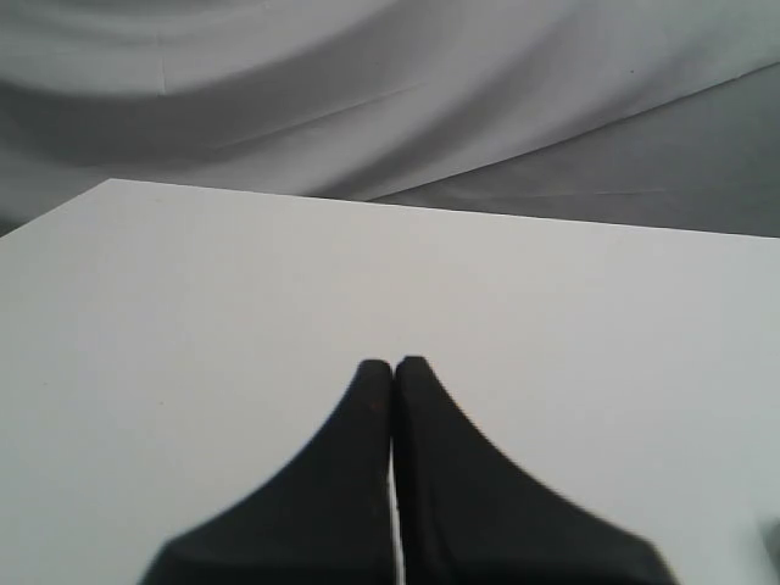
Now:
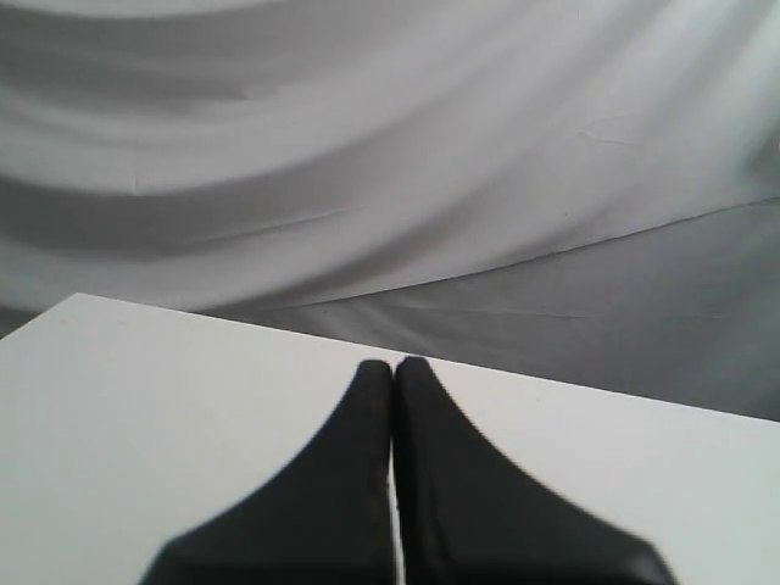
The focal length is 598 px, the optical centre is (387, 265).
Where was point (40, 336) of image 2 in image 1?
[75, 214]
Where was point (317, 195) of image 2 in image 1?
[353, 78]
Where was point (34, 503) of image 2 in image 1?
[75, 352]
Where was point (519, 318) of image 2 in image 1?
[582, 199]
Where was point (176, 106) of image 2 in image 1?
out of view
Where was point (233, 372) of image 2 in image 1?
[278, 235]
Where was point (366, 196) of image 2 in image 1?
[406, 74]
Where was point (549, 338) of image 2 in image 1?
[615, 218]
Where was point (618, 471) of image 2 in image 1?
[722, 298]
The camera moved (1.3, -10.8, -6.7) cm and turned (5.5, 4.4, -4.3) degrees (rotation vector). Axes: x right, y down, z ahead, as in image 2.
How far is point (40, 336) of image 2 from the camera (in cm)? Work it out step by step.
Same point in image 1: (75, 214)
Lens distortion: small
Corrected for the turn = (75, 214) rotated by (-5.5, -4.4, 4.3) degrees = (19, 245)
Parallax in y = 245 − 336 = -91 px
Pixels from centre = 245 − 265 = -20 px
Depth = (focal length × move down − pixels from centre × move ahead) / parallax = (598 × (-10.8) − (-20) × (-6.7)) / (-91) = (-6458.4 − 134) / (-91) = -6592.4 / (-91) = 72.4 cm
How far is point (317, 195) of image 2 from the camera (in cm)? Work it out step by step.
Same point in image 1: (353, 78)
Lens distortion: small
Corrected for the turn = (353, 78) rotated by (-5.5, -4.4, 4.3) degrees = (320, 135)
Parallax in y = 135 − 195 = -60 px
Pixels from centre = 135 − 265 = -130 px
Depth = (focal length × move down − pixels from centre × move ahead) / parallax = (598 × (-10.8) − (-130) × (-6.7)) / (-60) = (-6458.4 − 871) / (-60) = -7329.4 / (-60) = 122.2 cm
